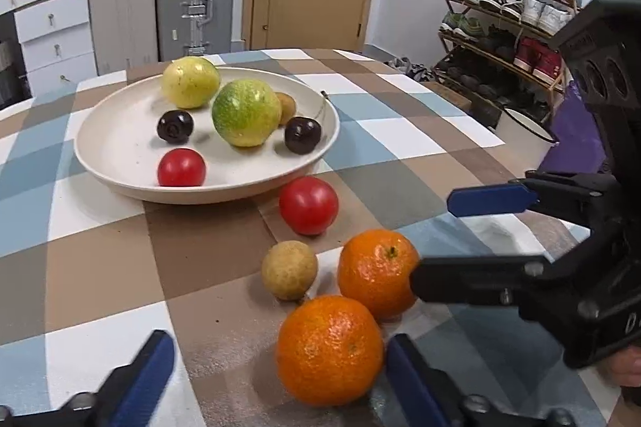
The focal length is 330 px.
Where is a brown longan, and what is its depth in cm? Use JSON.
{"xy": [289, 270], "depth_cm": 13.8}
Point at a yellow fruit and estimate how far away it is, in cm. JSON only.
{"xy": [190, 83], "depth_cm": 23.7}
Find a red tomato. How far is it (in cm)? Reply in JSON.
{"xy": [180, 168], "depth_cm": 17.0}
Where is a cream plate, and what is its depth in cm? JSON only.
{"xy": [117, 148], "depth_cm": 22.1}
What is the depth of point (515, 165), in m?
0.28
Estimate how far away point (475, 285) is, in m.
0.10
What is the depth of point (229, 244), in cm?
17.3
